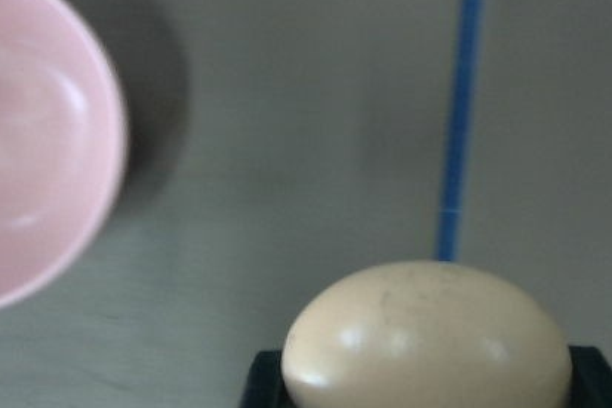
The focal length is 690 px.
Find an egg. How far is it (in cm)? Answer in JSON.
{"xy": [428, 368], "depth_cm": 11.5}
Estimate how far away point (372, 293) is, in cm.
12.6
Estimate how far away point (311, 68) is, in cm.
30.9
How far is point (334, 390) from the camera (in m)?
0.12
